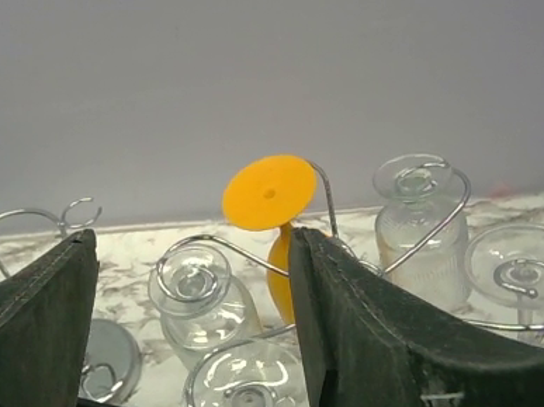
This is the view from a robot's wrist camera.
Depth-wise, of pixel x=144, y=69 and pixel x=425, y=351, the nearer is pixel x=425, y=351.
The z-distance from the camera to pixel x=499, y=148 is eight hundred five millimetres.
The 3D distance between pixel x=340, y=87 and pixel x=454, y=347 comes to six hundred ninety-one millimetres.
